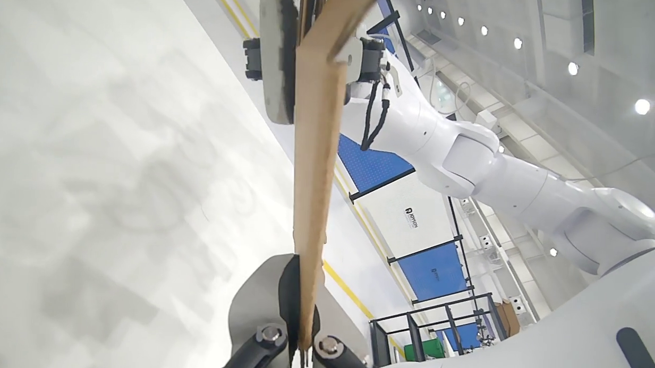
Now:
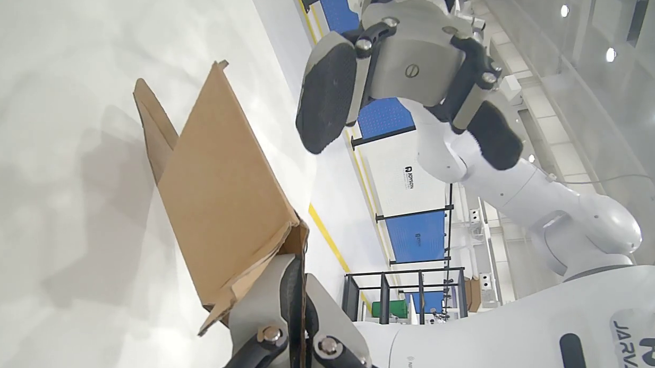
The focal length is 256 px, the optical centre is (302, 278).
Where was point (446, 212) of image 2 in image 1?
[456, 243]
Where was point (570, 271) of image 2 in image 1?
[603, 266]
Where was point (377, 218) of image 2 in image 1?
[389, 261]
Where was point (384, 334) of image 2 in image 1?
out of view
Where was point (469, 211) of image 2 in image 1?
[479, 238]
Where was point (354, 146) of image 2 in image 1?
[352, 200]
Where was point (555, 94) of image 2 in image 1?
[530, 116]
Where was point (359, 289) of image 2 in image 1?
[387, 334]
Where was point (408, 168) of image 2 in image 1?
[408, 210]
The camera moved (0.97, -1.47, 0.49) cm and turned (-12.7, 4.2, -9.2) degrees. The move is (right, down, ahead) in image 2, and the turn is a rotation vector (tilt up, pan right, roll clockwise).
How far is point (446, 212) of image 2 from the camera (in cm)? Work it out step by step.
Same point in image 1: (456, 243)
Lens distortion: small
Corrected for the turn = (456, 243) rotated by (12.7, -4.2, 9.2) degrees = (446, 210)
Disparity in y = 210 − 212 = -2 px, too small to triangulate
Depth by eye ≈ 357.7 cm
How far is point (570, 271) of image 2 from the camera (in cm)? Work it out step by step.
Same point in image 1: (603, 266)
Lens distortion: too large to triangulate
Depth by eye ≈ 39.6 cm
